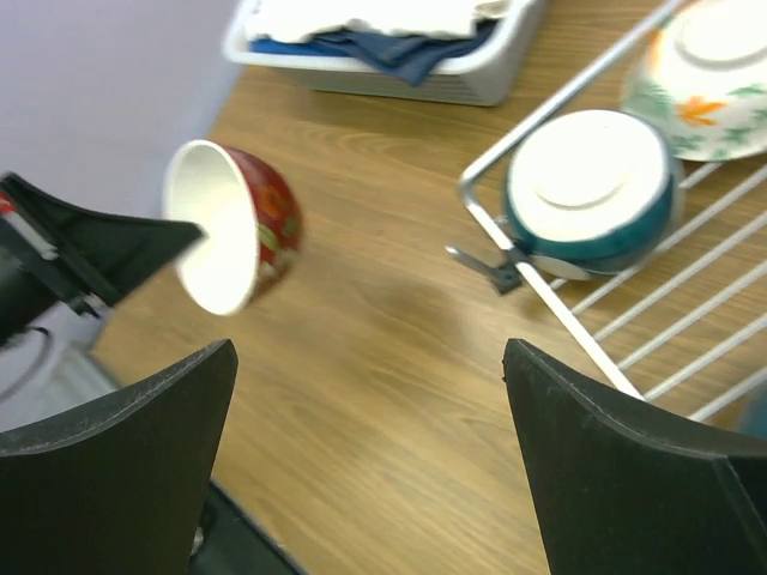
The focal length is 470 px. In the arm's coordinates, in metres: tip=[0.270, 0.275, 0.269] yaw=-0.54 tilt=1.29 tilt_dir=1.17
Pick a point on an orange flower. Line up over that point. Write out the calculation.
Orange flower: at (693, 113)
Where the gripper would land: (532, 425)
Error right in the picture ≈ 0.140 m
Error up in the picture ≈ 0.173 m
Picture right, in the arm's axes = (cos(yaw), sin(yaw)) = (cos(-0.54), sin(-0.54)) = (0.858, -0.514)
Picture up, in the arm's axes = (-sin(yaw), cos(yaw)) = (0.514, 0.858)
Move = error right × picture right + error up × picture up = 0.140 × (0.858, -0.514) + 0.173 × (0.514, 0.858) = (0.209, 0.076) m
Target = tip + move = (0.270, 0.275) + (0.209, 0.076) = (0.479, 0.351) m
Distance to move = √(0.209² + 0.076²) = 0.222 m
Already lined up (within 0.02 m)? 0.222 ≥ 0.02, so no
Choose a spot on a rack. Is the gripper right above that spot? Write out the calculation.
Rack: at (507, 276)
Where the gripper would land: (532, 425)
Error right in the picture ≈ 0.007 m (measured in the arm's xy plane; from this camera angle, the point appears left of the landing spot)
Error up in the picture ≈ 0.099 m
Picture right, in the arm's axes = (cos(yaw), sin(yaw)) = (cos(-0.54), sin(-0.54)) = (0.858, -0.514)
Picture up, in the arm's axes = (-sin(yaw), cos(yaw)) = (0.514, 0.858)
Move = error right × picture right + error up × picture up = 0.007 × (0.858, -0.514) + 0.099 × (0.514, 0.858) = (0.057, 0.081) m
Target = tip + move = (0.270, 0.275) + (0.057, 0.081) = (0.327, 0.356) m
Distance to move = √(0.057² + 0.081²) = 0.099 m
Lined up (within 0.02 m)? 0.099 ≥ 0.02, so no
